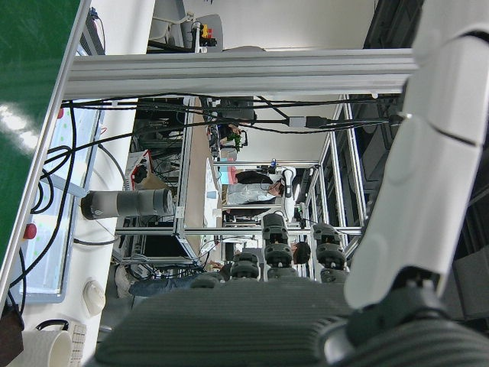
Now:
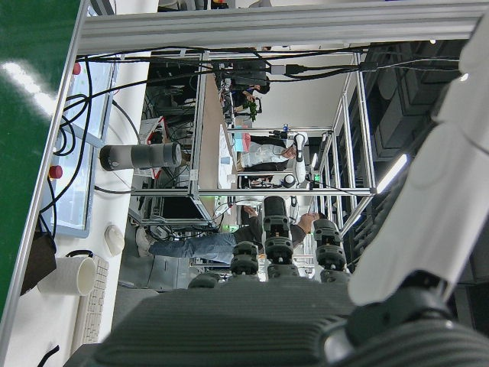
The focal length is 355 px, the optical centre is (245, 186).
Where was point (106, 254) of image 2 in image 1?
[84, 316]
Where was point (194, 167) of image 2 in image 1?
[180, 203]
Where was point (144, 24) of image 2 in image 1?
[141, 67]
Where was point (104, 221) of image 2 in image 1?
[83, 277]
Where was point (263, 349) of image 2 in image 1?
on the gripper
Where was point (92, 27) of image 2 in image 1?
[80, 69]
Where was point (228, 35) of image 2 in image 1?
[241, 82]
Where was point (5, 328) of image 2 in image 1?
out of view
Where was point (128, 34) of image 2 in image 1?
[123, 78]
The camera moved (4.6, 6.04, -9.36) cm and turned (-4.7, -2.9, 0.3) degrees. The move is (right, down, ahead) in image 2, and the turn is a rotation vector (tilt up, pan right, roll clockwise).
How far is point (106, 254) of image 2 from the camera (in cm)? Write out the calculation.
In image 1: (84, 316)
Lens distortion: small
With the camera's turn undone = (84, 316) rotated by (4.7, 2.9, -0.3) degrees = (110, 282)
Disparity in y = 282 − 254 = 28 px
Pixels from centre = 282 − 186 = 96 px
Depth = (focal length × move down − pixels from centre × move ahead) / disparity = (355 × 6.04 − 96 × (-9.36)) / 28 = (2144.2 − (-898.56)) / 28 = 3042.76 / 28 = 108.7 cm
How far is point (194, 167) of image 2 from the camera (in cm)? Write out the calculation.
In image 1: (180, 203)
Lens distortion: small
With the camera's turn undone = (180, 203) rotated by (4.7, 2.9, -0.3) degrees = (198, 174)
Disparity in y = 174 − 167 = 7 px, too small to triangulate
Depth ≈ 234.6 cm
